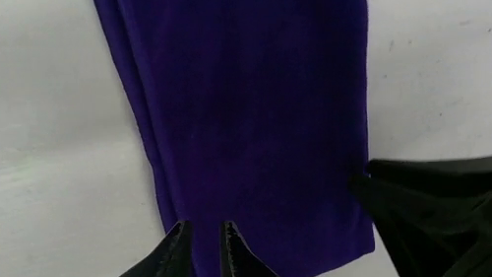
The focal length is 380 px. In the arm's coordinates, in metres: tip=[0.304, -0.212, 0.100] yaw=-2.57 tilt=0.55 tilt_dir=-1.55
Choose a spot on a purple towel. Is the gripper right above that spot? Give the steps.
Purple towel: pixel (235, 20)
Spot straight below the gripper: (167, 151)
Gap right in the picture ~ 0.040 m
Gap up in the picture ~ 0.072 m
Picture right, in the arm's axes = (cos(yaw), sin(yaw)) = (cos(-2.57), sin(-2.57)) = (-0.841, -0.541)
Picture up, in the arm's axes = (-sin(yaw), cos(yaw)) = (0.541, -0.841)
Move = gap right * picture right + gap up * picture up = 0.040 * (-0.841, -0.541) + 0.072 * (0.541, -0.841) = (0.005, -0.082) m
Goal = tip + move = (0.304, -0.212) + (0.005, -0.082) = (0.309, -0.294) m
Length of the move = sqrt(0.005**2 + (-0.082)**2) = 0.082 m
Lined up (within 0.02 m)? 0.082 >= 0.02, so no
